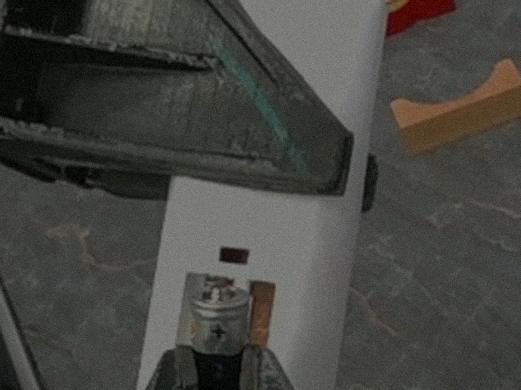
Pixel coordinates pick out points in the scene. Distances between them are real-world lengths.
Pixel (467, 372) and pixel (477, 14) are 27.2cm apart.
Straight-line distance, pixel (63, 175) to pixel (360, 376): 25.7cm.
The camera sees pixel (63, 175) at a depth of 23.2cm.
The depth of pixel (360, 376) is 44.5cm.
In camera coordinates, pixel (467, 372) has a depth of 42.8cm.
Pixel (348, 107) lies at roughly 19.5cm from the camera.
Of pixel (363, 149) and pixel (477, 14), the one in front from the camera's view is pixel (363, 149).
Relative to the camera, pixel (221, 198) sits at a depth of 19.4cm.
